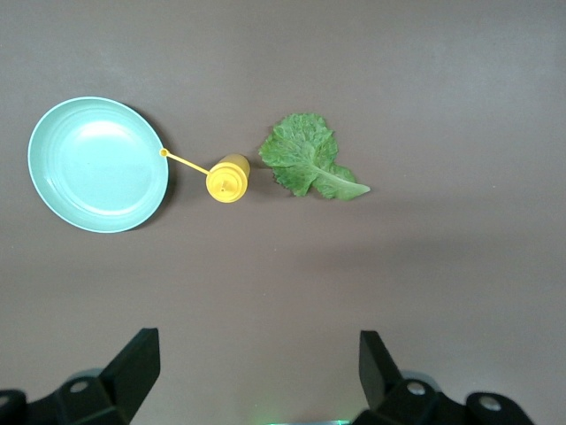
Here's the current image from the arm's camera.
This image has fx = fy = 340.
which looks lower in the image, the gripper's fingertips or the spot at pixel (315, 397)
the spot at pixel (315, 397)
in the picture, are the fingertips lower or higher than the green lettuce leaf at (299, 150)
lower
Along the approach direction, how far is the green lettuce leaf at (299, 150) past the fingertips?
14 inches
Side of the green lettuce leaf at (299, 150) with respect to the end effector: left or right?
right
